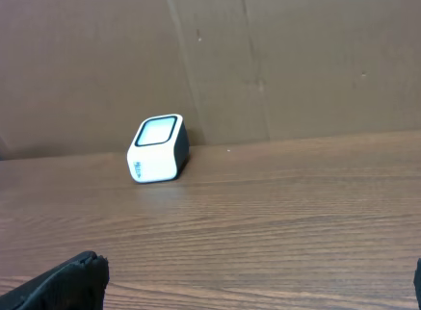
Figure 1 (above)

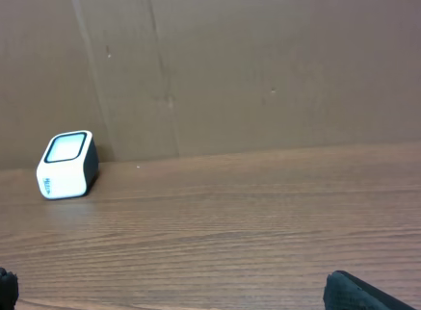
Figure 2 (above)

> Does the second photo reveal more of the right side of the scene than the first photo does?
Yes
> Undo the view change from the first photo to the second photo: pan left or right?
Left
